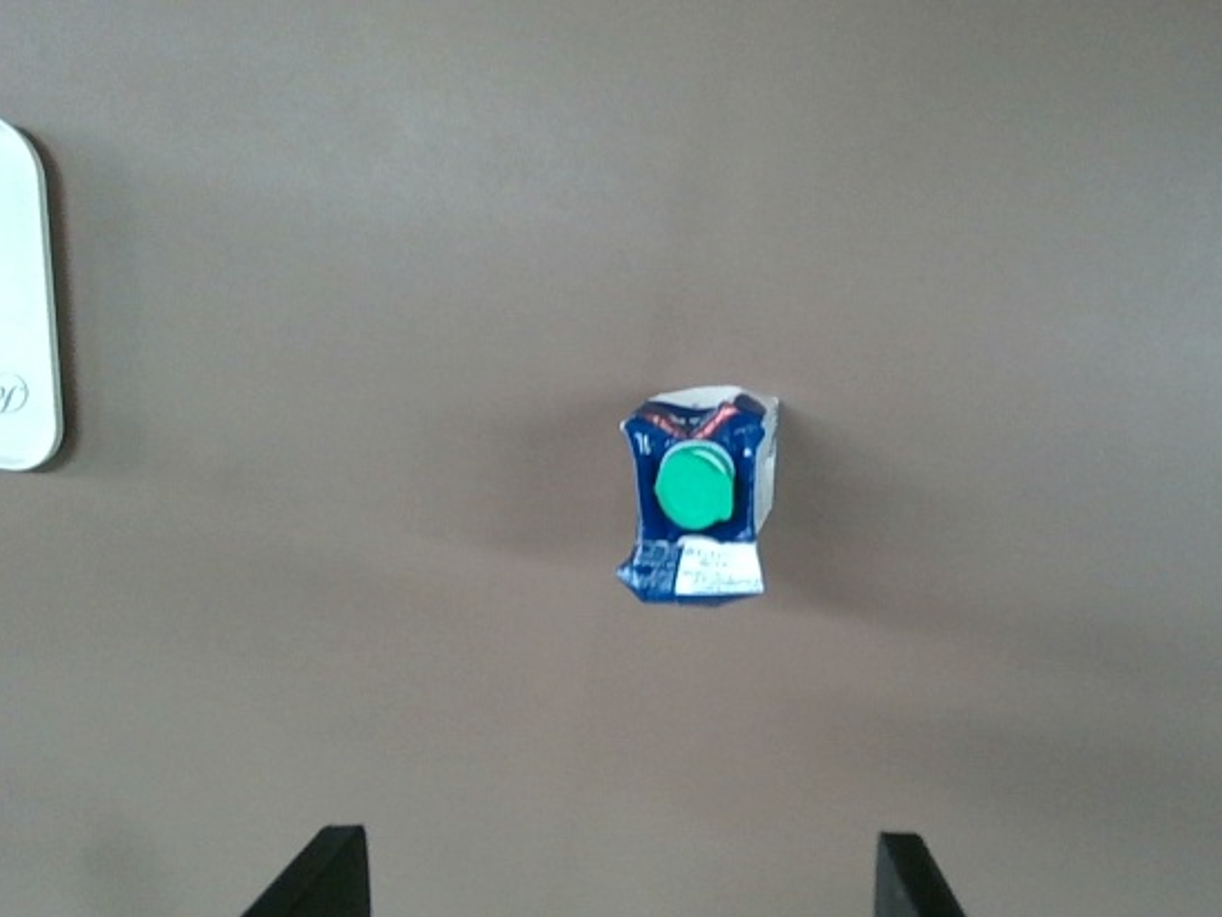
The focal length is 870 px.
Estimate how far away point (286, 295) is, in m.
0.545
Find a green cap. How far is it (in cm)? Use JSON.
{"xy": [694, 474], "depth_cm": 34.1}
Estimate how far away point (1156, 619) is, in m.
0.540
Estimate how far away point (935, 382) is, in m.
0.520
